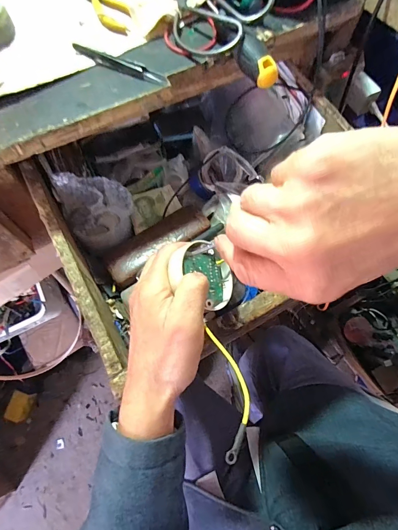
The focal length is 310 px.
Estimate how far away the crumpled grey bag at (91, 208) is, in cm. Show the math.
Edge pixels: (56, 199), (132, 199)
Actual span across the view ≈ 9.7 cm
Apparent span = 132 - 56 = 76 px
Depth = focal length · actual span / apparent span = 310 · 9.7 / 76 = 39.6 cm
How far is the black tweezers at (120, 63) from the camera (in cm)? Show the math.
Edge pixels: (74, 48), (169, 82)
Actual span across the view ≈ 10.2 cm
Apparent span = √((169 - 74)² + (82 - 48)²) = 101 px
Depth = focal length · actual span / apparent span = 310 · 10.2 / 101 = 31.3 cm
